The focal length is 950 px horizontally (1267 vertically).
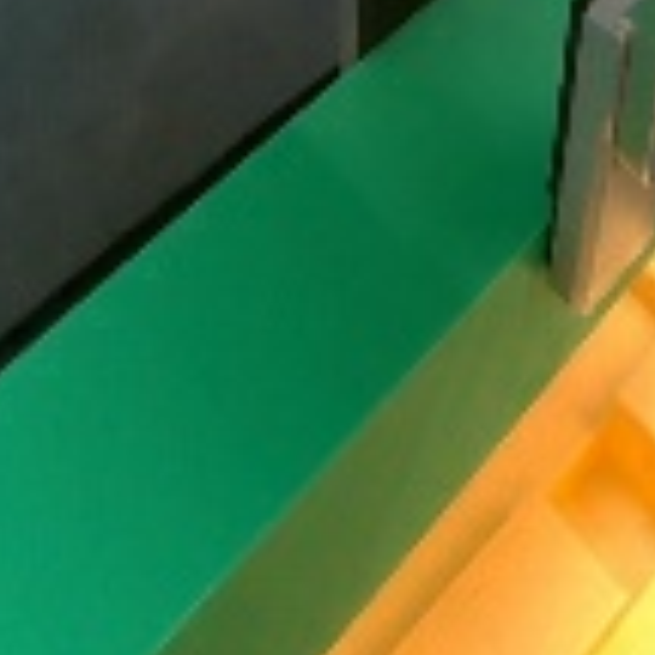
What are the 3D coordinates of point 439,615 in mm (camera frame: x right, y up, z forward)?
(28, -54, 235)

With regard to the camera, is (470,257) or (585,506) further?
(585,506)

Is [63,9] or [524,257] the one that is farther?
[63,9]

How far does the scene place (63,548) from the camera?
11.1 cm

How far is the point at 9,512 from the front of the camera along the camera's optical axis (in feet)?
0.372

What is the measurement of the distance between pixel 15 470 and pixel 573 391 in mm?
191

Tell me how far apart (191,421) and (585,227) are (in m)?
0.053

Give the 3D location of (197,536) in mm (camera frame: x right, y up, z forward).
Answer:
(-15, -18, 111)

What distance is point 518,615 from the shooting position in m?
0.233

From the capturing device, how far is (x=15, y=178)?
13.67 inches

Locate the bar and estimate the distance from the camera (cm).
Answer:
(251, 463), 11.5 cm

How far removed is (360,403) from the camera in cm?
11.8

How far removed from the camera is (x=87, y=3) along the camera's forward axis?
355mm

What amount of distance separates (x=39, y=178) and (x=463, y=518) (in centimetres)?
18.5

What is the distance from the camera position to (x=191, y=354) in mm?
123

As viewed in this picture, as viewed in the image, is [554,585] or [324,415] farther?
[554,585]

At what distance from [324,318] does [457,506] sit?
144mm

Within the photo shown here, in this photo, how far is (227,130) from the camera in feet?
1.250
